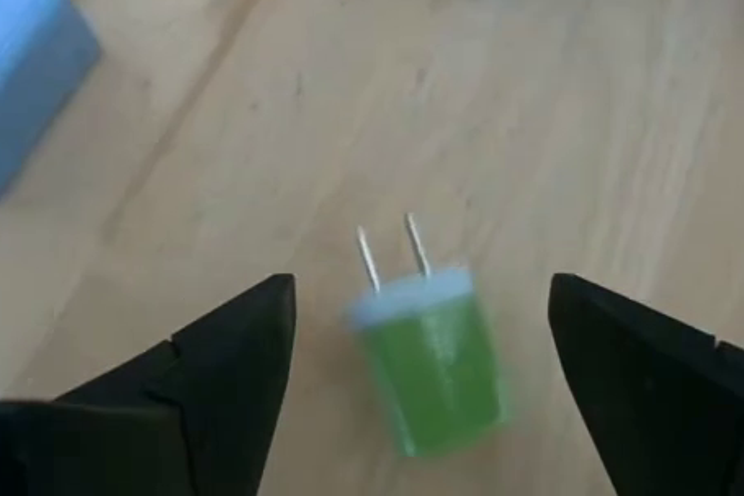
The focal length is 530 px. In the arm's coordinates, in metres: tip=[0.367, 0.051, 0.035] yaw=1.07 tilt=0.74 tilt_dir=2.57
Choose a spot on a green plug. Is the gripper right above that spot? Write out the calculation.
Green plug: at (421, 324)
Spot straight below the gripper: (417, 301)
Gap right in the picture ≈ 0.002 m
Gap up in the picture ≈ -0.005 m
Picture right, in the arm's axes = (cos(yaw), sin(yaw)) = (cos(1.07), sin(1.07)) = (0.480, 0.877)
Picture up, in the arm's axes = (-sin(yaw), cos(yaw)) = (-0.877, 0.480)
Move = gap right · picture right + gap up · picture up = 0.002 · (0.480, 0.877) + (-0.005) · (-0.877, 0.480) = (0.005, -0.001) m
Target = tip + move = (0.367, 0.051) + (0.005, -0.001) = (0.372, 0.050) m
Length of the move = √(0.005² + (-0.001)²) = 0.005 m
Lined up (within 0.02 m)? 0.005 < 0.02, so yes
